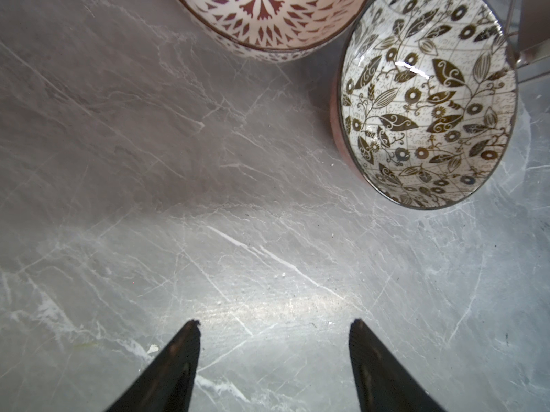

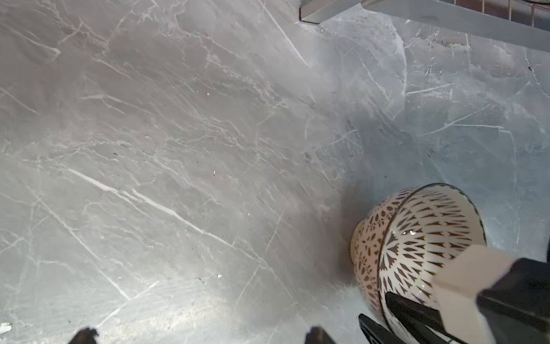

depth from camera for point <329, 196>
Roughly 30.2 cm.
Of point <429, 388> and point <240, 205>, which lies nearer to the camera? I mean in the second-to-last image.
It's point <240, 205>.
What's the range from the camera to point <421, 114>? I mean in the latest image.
Depth: 36.1 cm.
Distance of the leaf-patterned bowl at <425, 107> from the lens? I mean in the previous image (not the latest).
The camera is 17.4 cm from the leaf-patterned bowl at <425, 107>.
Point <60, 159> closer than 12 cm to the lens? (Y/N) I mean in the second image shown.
N.
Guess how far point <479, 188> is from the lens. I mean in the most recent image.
About 41.7 cm.
